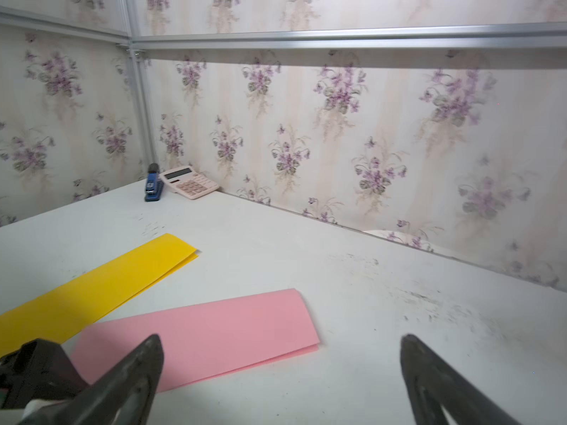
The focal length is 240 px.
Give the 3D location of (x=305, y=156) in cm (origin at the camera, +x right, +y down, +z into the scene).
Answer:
(6.1, -14.7, 66.3)

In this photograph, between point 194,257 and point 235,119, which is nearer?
point 194,257

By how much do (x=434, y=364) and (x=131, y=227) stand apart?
1.891ft

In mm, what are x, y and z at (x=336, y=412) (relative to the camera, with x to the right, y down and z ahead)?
(56, 198, 257)

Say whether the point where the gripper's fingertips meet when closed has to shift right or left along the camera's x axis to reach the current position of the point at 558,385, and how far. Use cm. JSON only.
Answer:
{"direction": "right", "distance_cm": 34.2}

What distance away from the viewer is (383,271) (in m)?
0.462

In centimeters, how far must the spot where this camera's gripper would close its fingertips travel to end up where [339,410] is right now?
22.7

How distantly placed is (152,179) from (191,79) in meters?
0.314

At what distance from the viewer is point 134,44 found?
72.3 centimetres

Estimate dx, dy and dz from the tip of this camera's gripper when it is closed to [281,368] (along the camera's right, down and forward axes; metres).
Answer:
(-0.001, 0.125, 0.193)

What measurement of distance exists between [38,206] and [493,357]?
1008mm

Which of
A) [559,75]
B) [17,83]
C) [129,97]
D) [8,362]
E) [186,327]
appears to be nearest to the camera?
[8,362]

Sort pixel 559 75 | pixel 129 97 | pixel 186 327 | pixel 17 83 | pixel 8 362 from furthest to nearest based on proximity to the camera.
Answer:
1. pixel 129 97
2. pixel 17 83
3. pixel 559 75
4. pixel 186 327
5. pixel 8 362

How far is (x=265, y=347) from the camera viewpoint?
30.8 centimetres

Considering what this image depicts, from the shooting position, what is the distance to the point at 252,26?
1.950 feet

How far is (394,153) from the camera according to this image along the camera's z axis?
1.887 ft

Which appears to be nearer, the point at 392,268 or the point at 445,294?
the point at 445,294

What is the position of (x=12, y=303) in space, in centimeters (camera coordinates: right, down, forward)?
(-38.1, 11.9, 32.5)

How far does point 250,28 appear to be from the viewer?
599mm

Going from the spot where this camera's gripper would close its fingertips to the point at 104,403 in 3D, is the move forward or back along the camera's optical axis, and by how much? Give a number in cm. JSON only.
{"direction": "back", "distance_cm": 3.0}

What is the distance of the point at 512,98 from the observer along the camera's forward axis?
460 mm

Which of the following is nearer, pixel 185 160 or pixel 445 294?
pixel 445 294

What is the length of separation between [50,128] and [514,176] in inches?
43.35

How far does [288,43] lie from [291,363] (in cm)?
59.3

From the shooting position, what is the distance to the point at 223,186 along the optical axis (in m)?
0.815

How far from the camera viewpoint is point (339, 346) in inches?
12.62

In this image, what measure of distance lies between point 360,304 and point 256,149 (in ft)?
1.643
